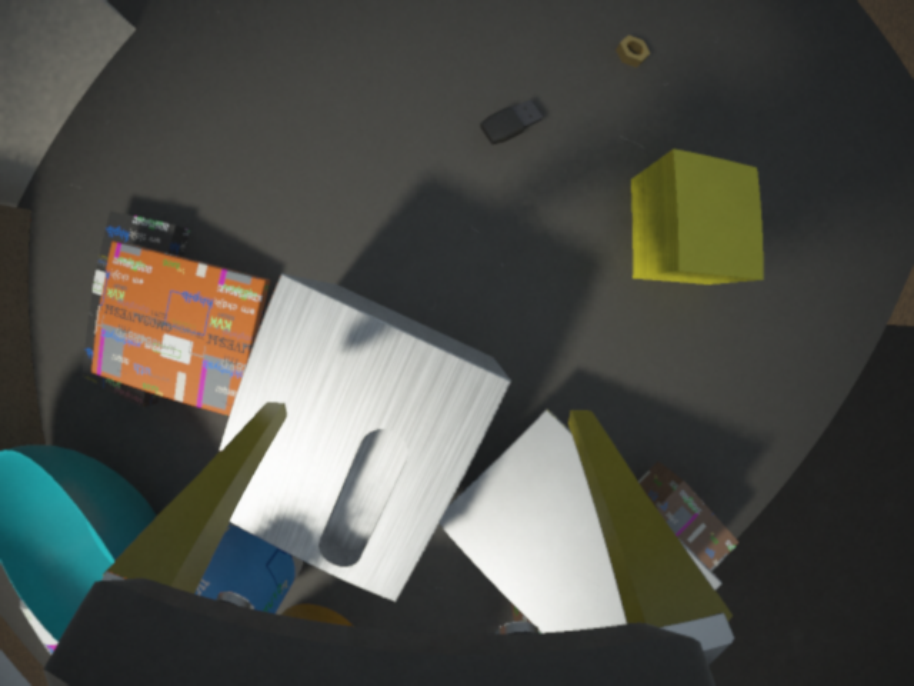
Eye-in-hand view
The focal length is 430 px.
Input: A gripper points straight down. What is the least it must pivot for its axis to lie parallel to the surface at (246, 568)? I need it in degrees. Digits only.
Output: 0
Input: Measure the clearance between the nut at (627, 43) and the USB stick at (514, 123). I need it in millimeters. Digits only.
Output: 66
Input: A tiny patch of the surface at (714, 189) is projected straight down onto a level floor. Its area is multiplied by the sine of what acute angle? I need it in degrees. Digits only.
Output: 90
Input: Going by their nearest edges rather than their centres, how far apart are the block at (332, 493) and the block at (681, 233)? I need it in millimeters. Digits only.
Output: 83
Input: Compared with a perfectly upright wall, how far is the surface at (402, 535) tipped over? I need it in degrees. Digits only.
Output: 90
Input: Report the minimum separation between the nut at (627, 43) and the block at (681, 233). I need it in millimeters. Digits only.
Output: 72
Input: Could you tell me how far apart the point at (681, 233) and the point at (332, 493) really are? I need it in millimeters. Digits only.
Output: 169
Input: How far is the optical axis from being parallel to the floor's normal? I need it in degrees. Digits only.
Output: 4
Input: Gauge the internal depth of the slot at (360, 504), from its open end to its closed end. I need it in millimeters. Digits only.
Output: 13
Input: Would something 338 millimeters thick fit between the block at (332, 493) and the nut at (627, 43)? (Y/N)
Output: N
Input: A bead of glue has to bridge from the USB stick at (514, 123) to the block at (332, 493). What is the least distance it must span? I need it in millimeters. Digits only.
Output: 96
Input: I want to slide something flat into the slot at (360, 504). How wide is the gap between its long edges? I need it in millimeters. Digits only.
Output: 17
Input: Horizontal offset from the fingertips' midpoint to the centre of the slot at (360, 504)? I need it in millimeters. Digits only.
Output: 47
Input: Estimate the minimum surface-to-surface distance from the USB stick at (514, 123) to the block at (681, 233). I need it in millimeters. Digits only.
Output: 56
